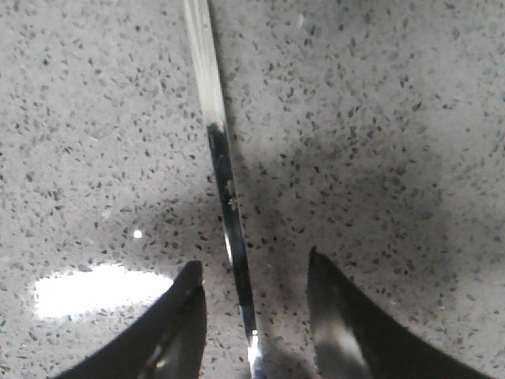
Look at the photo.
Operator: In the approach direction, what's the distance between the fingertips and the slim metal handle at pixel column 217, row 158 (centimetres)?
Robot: 3.7
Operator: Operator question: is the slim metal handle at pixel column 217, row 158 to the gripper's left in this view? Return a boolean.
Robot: True
